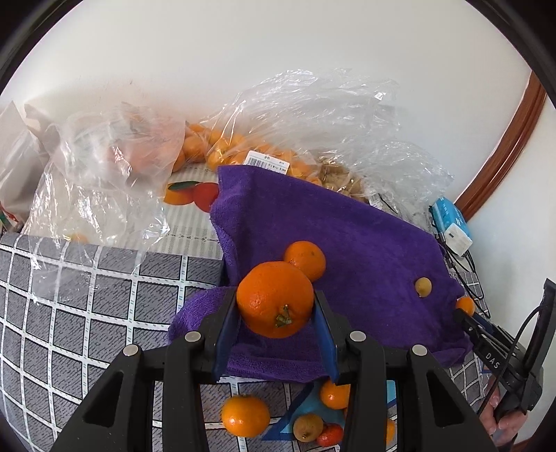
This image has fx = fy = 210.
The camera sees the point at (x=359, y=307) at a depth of 20.7 centimetres.
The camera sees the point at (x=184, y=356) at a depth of 6.1 centimetres.
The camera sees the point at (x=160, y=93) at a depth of 24.0 centimetres.
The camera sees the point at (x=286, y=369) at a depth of 12.2 centimetres.
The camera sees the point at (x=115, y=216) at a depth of 15.7 centimetres.
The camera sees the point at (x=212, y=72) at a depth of 23.3 centimetres.
